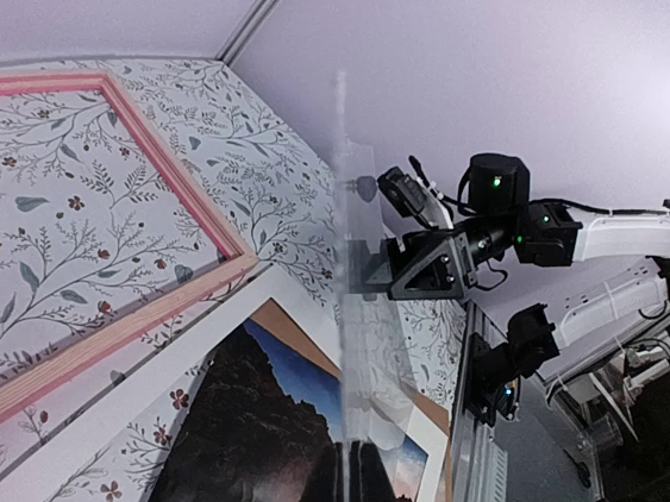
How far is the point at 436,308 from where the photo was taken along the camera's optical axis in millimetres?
679

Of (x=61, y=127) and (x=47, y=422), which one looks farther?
(x=61, y=127)

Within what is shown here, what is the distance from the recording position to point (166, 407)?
27.1 cm

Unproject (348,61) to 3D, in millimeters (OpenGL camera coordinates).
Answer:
(23, 363, -719)

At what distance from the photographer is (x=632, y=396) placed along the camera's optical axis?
3.613ft

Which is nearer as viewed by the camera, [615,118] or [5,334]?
[5,334]

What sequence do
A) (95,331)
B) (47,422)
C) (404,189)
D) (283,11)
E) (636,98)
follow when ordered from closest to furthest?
1. (47,422)
2. (95,331)
3. (404,189)
4. (636,98)
5. (283,11)

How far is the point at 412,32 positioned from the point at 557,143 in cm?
33.2

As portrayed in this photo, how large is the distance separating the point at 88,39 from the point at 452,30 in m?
0.60

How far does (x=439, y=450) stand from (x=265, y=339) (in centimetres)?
25.1

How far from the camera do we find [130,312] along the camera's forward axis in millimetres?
300

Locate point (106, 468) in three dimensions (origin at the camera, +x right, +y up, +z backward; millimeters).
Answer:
(-150, -141, -210)

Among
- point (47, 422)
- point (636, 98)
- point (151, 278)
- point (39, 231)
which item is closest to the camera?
point (47, 422)

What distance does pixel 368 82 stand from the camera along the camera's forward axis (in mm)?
721

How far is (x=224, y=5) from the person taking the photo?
25.29 inches

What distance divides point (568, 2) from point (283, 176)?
1.926ft

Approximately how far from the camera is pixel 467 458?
18.17 inches

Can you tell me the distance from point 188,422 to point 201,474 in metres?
0.04

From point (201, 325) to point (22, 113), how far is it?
0.30 m

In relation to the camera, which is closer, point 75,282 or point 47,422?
point 47,422

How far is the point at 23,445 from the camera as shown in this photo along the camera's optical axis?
0.18m

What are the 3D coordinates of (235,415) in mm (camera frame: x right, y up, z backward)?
(-81, -132, -300)

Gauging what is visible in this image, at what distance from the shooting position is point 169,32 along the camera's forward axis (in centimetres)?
58.7
